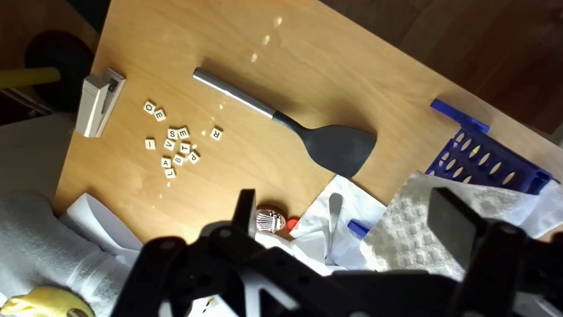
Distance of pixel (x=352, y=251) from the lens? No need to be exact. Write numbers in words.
twenty-five inches
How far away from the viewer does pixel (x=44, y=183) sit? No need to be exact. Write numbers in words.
forty inches
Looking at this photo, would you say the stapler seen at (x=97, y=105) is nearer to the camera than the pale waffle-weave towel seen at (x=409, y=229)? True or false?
false
